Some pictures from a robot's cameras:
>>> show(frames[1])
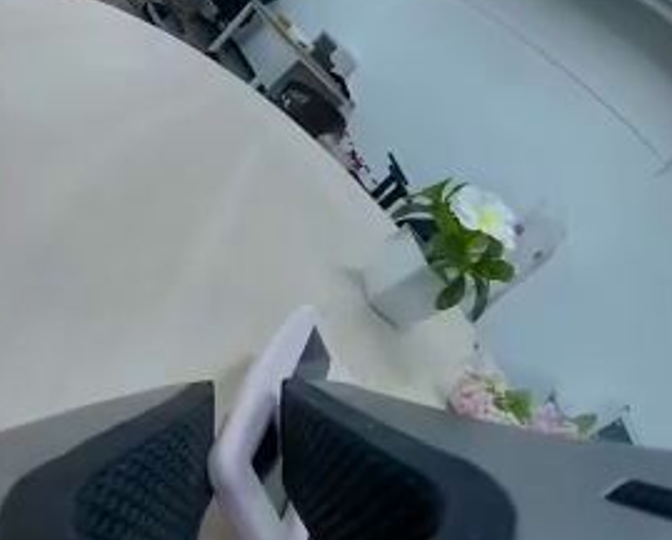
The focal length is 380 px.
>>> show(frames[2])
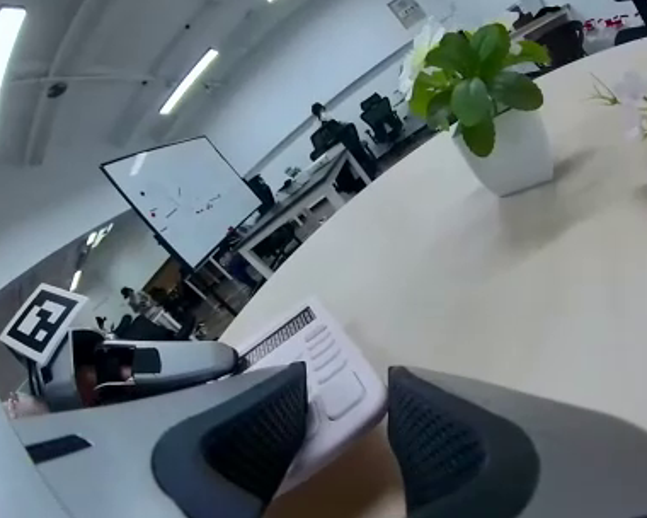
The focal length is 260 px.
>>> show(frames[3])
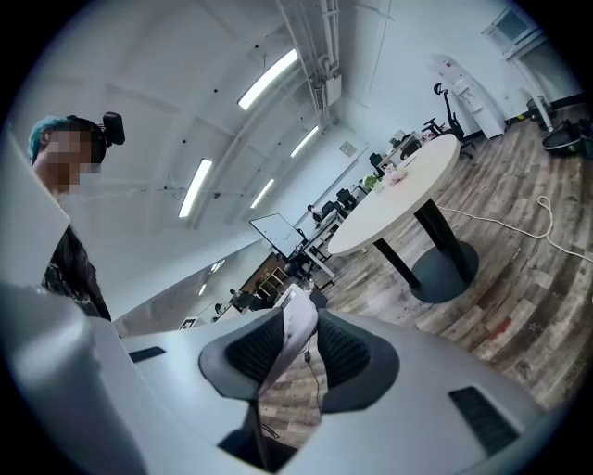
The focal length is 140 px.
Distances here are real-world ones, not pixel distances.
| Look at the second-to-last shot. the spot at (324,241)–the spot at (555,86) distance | 0.48 metres |
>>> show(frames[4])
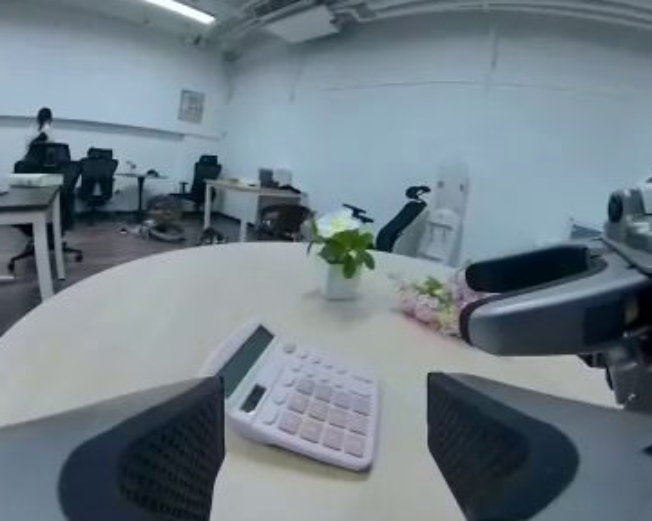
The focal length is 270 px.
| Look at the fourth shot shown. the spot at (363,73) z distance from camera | 3.06 metres |
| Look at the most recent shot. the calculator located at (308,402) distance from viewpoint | 0.23 metres |
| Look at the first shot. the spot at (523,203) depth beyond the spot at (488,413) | 2.34 metres |
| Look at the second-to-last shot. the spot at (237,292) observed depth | 5.54 metres |
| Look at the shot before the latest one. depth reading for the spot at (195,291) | 5.75 metres |
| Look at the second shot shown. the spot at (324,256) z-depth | 0.42 metres |
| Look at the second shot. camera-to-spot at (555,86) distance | 0.25 metres |
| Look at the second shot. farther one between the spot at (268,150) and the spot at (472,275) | the spot at (268,150) |
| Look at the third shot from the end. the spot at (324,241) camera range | 0.48 metres |
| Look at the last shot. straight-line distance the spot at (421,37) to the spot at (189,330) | 3.72 metres |
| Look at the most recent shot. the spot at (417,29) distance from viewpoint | 2.54 metres |
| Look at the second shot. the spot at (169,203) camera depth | 1.71 metres |
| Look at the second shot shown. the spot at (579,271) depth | 0.10 metres |
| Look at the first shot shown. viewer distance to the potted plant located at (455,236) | 0.33 metres |
